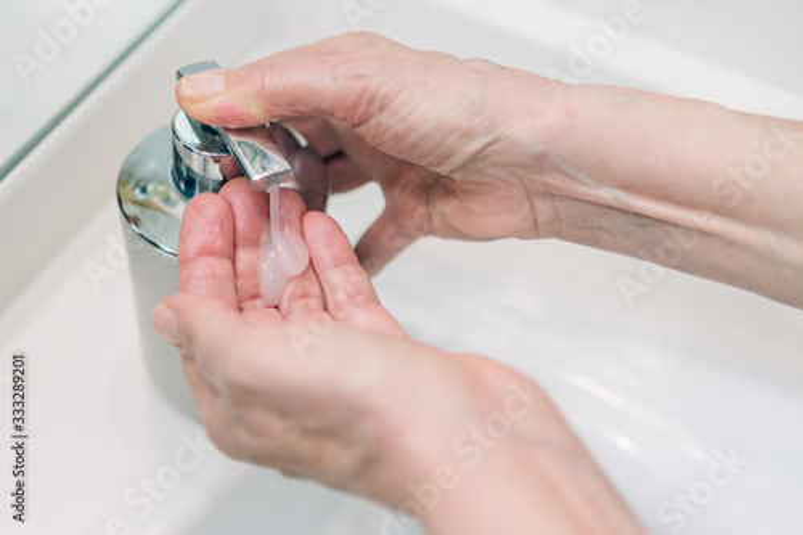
To pick up the chrome soap dispenser at (x=169, y=196), how wide is it across?
8.1 cm
Report the depth value at the chrome soap dispenser at (x=169, y=196).
45.2 cm
